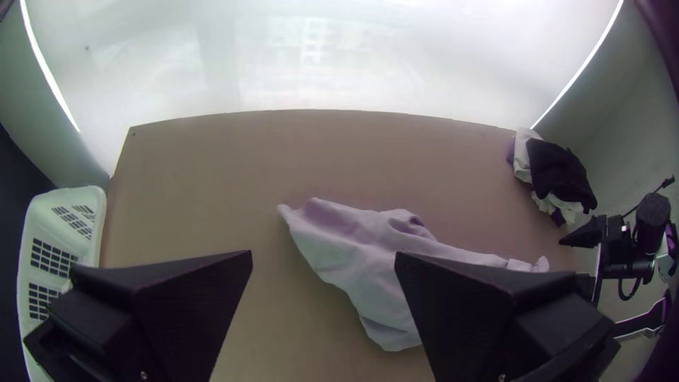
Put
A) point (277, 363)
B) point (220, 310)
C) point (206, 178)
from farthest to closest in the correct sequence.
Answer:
point (206, 178) > point (277, 363) > point (220, 310)

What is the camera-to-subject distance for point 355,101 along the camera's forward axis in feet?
2.316

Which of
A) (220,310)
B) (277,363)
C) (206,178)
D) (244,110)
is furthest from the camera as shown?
(244,110)

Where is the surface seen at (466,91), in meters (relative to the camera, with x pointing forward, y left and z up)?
(0.679, -0.496, 0.360)

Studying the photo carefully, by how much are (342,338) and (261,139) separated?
366 millimetres

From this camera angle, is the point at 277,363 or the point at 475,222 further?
the point at 475,222

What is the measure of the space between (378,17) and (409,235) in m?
0.506

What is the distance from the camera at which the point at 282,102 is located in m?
0.670

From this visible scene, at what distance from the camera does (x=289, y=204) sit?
1.269ft

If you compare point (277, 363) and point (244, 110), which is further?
point (244, 110)

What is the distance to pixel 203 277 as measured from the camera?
2.64 inches

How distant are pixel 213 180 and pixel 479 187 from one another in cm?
55.0

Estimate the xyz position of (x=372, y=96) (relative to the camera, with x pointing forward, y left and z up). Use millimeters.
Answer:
(694, -153, 305)

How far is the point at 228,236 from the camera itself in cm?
34.8

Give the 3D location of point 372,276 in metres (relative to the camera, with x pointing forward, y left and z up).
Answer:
(0.286, -0.062, -0.100)

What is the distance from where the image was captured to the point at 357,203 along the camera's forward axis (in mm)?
404

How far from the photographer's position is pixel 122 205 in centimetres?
33.3

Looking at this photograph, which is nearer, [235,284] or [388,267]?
[235,284]

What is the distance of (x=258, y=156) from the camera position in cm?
42.0

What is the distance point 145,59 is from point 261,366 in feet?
2.261

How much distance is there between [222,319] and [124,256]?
0.369 meters

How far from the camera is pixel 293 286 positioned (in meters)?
0.330

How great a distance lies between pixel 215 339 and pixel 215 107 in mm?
695
